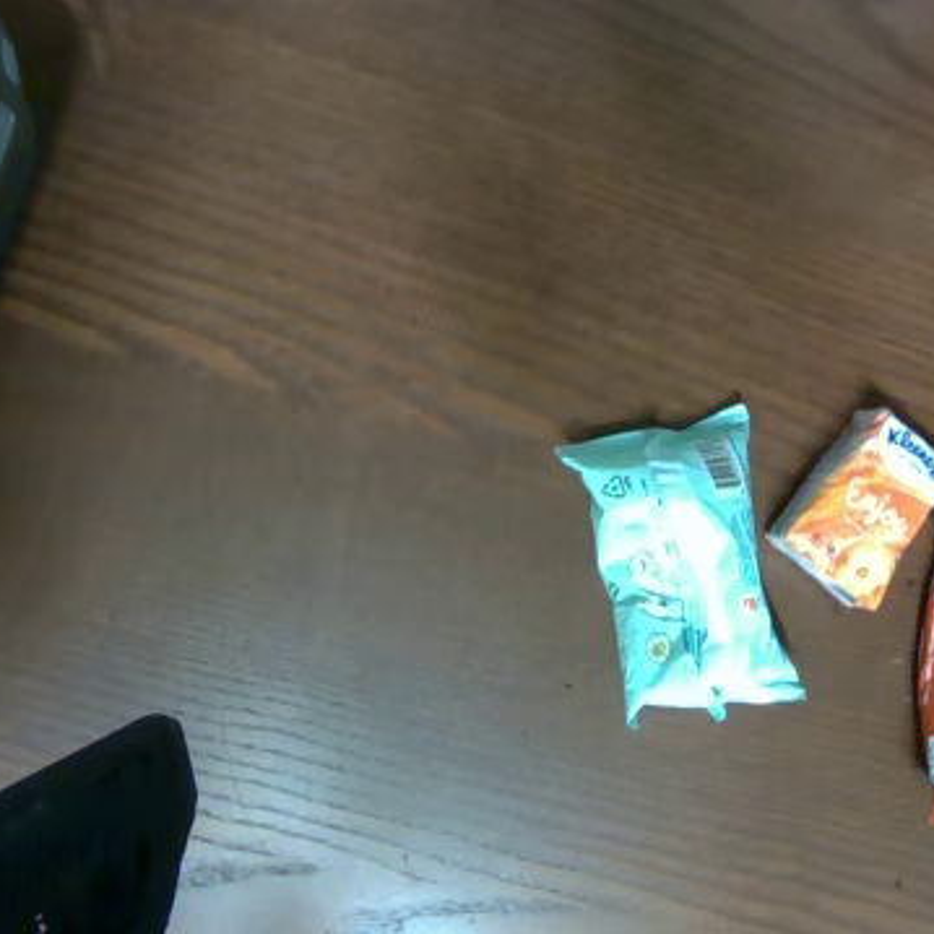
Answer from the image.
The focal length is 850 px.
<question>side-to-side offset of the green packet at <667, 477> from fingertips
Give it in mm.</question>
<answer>31 mm right</answer>
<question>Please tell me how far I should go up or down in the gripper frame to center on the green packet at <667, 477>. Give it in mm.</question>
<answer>81 mm down</answer>
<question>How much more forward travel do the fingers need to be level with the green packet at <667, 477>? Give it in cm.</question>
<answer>23.3 cm</answer>
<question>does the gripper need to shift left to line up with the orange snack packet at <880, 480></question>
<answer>no</answer>
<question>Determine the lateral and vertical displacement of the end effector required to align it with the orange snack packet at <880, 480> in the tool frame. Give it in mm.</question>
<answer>120 mm right, then 87 mm down</answer>
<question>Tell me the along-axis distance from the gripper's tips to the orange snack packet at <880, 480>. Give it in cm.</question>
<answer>24.2 cm</answer>
